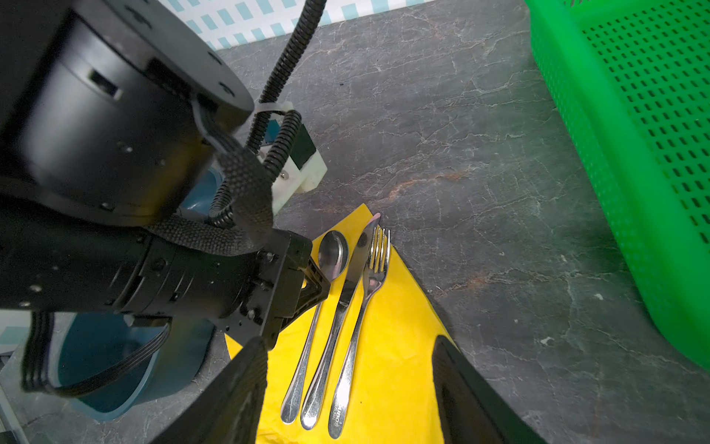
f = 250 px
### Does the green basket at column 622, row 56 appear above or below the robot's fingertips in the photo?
The green basket at column 622, row 56 appears above the robot's fingertips in the photo.

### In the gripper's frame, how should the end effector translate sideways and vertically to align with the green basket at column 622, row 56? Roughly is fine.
It's 26 centimeters right and 11 centimeters up.

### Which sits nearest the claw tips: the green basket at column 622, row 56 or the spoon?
The spoon sits closer.

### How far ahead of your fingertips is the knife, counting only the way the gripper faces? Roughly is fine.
About 14 centimeters, forward only.

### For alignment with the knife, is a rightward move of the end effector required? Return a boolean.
true

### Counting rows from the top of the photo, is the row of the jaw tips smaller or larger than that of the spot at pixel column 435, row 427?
The row number is smaller for the jaw tips.

